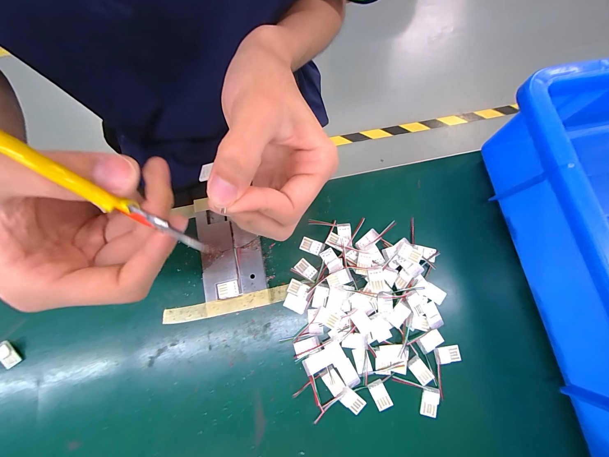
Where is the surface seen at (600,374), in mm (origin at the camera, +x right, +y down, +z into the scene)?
(183, 90, 161)

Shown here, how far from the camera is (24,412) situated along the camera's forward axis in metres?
0.197

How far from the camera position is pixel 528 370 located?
8.24 inches

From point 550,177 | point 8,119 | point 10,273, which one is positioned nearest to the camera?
point 10,273

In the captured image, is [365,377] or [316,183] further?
[365,377]

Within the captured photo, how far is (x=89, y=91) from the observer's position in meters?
0.266

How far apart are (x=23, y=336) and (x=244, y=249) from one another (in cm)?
19.1

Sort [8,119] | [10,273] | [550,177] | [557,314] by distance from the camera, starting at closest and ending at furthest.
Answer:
[10,273], [550,177], [557,314], [8,119]

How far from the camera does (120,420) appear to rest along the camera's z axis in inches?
7.65

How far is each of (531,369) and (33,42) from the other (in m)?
0.490

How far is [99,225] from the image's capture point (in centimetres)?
16.6

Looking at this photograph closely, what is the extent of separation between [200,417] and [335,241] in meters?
0.168

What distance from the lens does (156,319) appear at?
21.2cm

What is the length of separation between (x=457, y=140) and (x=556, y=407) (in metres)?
1.071

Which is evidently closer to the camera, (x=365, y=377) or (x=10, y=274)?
(x=10, y=274)

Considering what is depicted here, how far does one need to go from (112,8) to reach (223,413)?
0.339 metres

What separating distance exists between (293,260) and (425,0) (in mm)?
1736

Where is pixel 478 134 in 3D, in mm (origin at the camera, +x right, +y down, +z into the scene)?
(659, -355, 985)

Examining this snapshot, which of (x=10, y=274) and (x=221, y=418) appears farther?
(x=221, y=418)

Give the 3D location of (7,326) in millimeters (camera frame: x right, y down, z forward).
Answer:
(-241, 80, 212)

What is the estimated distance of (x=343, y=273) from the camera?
0.212 m

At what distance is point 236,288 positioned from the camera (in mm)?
208

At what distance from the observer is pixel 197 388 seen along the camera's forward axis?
0.651 ft
